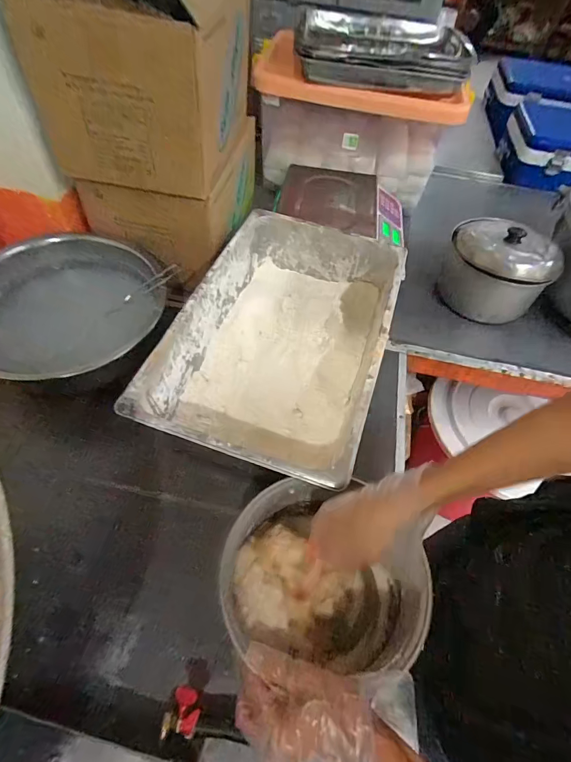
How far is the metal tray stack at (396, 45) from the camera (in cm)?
90.4
